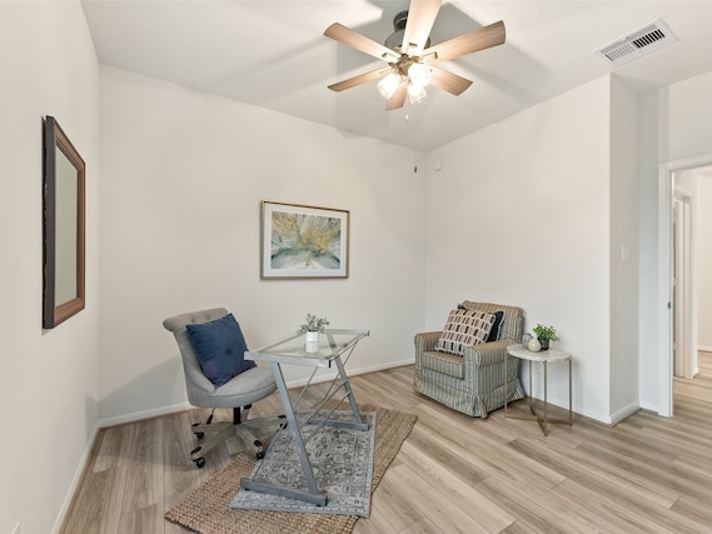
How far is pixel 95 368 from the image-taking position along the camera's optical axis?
8.57ft

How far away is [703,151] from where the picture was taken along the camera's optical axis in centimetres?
270

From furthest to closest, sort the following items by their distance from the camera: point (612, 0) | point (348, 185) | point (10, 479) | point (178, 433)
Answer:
point (348, 185)
point (178, 433)
point (612, 0)
point (10, 479)

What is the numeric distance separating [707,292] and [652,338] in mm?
3239

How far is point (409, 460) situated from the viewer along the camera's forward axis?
2.23m

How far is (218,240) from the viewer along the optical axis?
10.4ft

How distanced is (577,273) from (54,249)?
11.6 feet

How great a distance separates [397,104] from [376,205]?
1.64m

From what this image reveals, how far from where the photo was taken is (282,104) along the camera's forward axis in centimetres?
332

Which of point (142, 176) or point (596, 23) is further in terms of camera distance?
point (142, 176)

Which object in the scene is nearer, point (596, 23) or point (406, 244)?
point (596, 23)

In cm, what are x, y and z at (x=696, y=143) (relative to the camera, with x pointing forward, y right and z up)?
(273, 276, 100)

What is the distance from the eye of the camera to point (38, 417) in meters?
1.41

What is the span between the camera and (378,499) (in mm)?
1864

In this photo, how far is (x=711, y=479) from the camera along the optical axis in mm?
1996

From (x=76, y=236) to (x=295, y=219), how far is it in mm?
1867

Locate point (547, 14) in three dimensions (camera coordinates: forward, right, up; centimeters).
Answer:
(207, 116, 153)

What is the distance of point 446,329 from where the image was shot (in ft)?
11.1

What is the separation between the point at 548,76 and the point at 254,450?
3540mm

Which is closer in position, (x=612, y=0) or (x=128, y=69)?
(x=612, y=0)

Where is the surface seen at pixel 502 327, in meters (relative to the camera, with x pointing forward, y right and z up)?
(3.31, 1.42, -0.58)

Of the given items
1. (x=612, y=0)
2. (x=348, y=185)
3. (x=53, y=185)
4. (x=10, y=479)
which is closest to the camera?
(x=10, y=479)

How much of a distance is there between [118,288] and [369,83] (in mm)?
2637
